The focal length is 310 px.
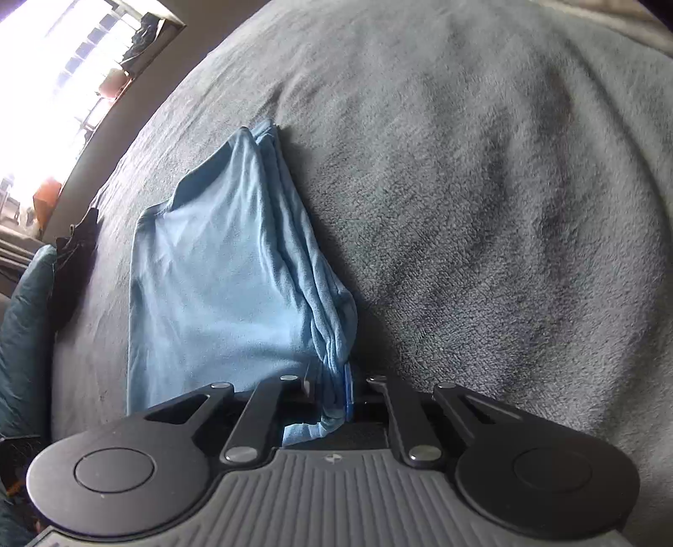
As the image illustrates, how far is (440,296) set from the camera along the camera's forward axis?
0.140 m

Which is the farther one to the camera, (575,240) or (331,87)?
(331,87)

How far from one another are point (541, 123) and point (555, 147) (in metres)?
0.019

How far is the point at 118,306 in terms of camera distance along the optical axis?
34.0 centimetres

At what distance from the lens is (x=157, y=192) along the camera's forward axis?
38.8 centimetres

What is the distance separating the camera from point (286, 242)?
188 millimetres

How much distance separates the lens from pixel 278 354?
0.149m

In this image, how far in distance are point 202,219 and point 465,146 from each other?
216 millimetres

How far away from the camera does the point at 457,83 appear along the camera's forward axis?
0.561 ft

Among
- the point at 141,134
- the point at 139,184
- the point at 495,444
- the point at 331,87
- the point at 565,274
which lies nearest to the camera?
the point at 495,444

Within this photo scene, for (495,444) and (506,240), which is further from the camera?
(506,240)

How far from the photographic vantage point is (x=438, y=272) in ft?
0.472

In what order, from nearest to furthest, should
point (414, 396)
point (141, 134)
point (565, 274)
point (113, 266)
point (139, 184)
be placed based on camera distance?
point (414, 396)
point (565, 274)
point (113, 266)
point (139, 184)
point (141, 134)

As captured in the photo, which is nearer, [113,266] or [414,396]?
[414,396]

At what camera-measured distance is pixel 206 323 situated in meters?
0.210

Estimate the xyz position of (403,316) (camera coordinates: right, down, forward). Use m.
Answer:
(0.033, 0.012, 0.146)

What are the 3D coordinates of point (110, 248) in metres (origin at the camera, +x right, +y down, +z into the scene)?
(-0.388, -0.073, 0.446)

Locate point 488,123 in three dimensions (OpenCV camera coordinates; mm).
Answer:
(91, -98, 151)

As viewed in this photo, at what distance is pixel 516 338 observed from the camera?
116 millimetres

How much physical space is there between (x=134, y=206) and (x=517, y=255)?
0.536 m

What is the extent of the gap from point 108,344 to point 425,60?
46.6 centimetres

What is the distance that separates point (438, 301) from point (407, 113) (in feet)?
0.433

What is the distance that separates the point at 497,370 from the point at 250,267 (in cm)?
15.9
